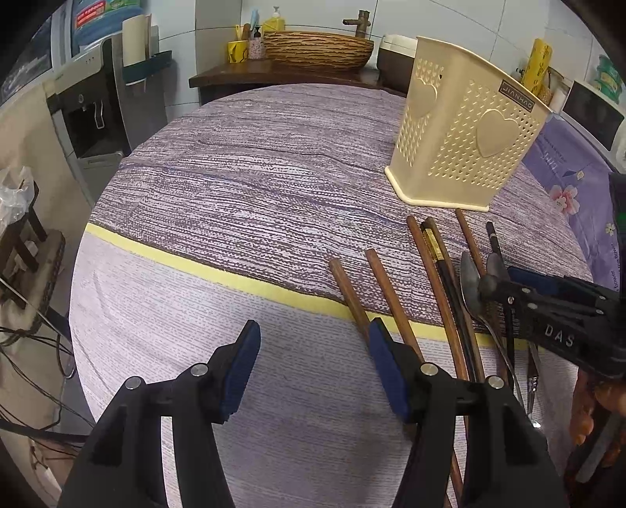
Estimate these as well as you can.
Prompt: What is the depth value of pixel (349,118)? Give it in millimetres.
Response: 324 mm

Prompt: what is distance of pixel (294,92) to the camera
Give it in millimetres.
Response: 387 mm

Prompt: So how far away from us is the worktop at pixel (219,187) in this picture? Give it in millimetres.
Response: 193 mm

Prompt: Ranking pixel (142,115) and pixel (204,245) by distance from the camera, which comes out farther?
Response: Pixel (142,115)

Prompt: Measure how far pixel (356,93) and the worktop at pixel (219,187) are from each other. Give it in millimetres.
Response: 421 mm

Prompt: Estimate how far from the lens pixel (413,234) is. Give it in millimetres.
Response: 186 mm

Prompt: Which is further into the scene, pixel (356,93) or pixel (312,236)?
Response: Pixel (356,93)

